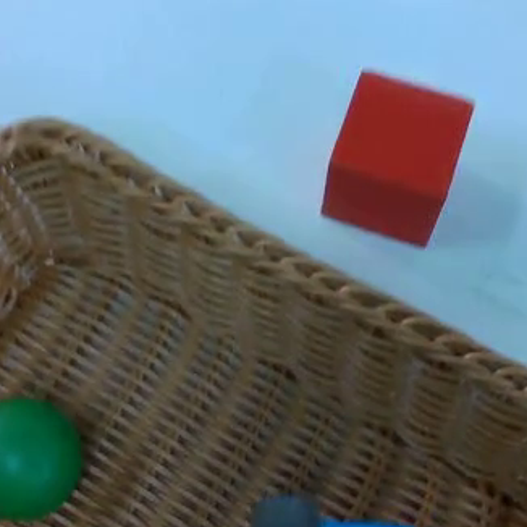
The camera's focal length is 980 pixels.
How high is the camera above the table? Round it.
39 cm.
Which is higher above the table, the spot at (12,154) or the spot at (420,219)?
The spot at (12,154).
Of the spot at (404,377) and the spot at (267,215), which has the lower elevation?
The spot at (267,215).
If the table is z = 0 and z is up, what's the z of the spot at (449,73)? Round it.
0 cm.
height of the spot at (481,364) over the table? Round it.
6 cm.
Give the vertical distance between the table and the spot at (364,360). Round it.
4 cm.
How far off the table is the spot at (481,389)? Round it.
6 cm.
